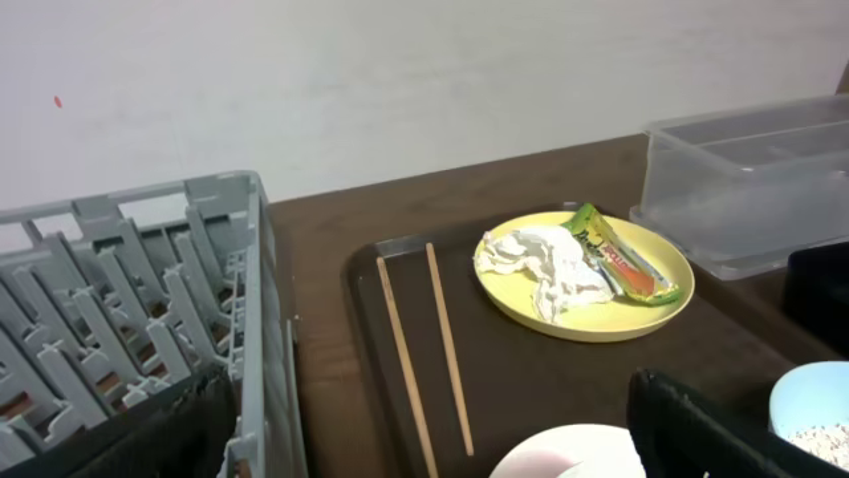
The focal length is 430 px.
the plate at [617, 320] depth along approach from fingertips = 0.207 m
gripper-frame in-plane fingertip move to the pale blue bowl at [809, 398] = right: 0.211 m; down: 0.110 m
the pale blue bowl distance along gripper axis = 0.102 m
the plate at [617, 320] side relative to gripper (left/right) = right
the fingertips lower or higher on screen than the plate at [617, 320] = lower
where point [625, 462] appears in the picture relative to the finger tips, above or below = below
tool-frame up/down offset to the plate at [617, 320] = down: 0.135 m
